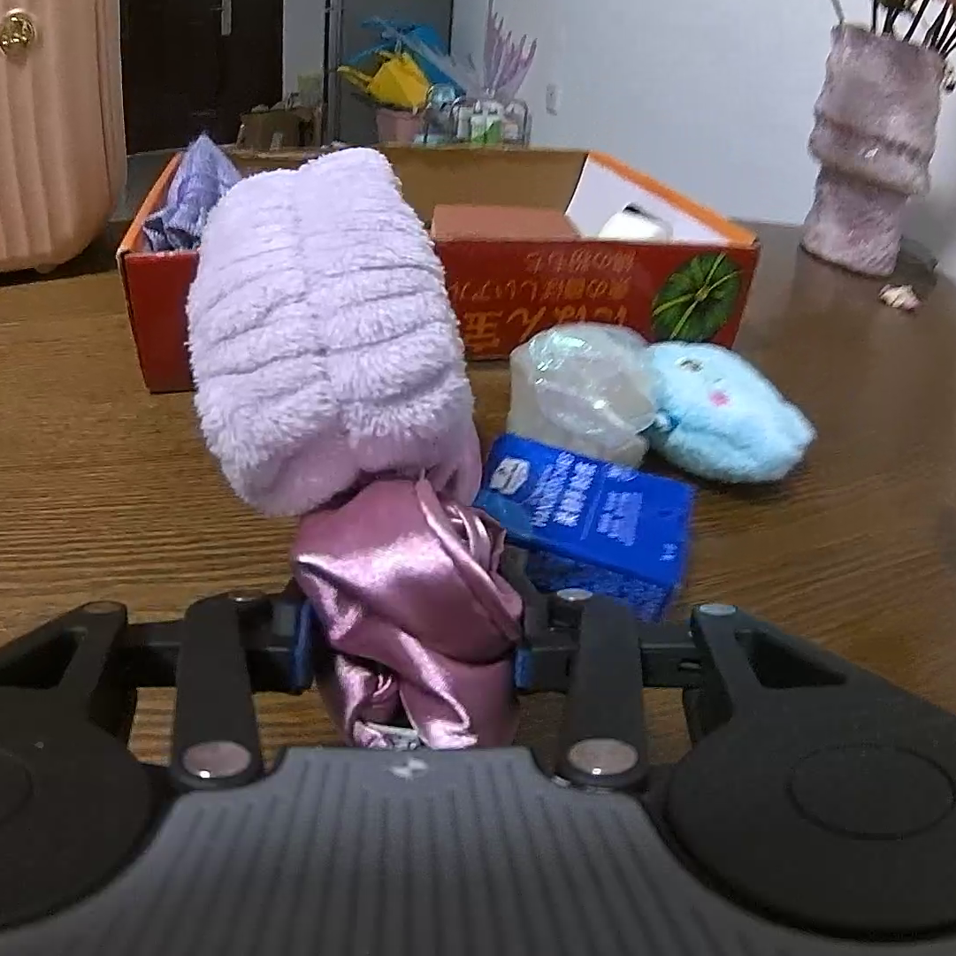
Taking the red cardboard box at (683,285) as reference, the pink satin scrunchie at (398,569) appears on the left side in the photo.
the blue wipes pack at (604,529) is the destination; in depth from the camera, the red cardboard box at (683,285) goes closer
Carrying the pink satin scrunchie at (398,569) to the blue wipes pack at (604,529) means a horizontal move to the right in the frame.
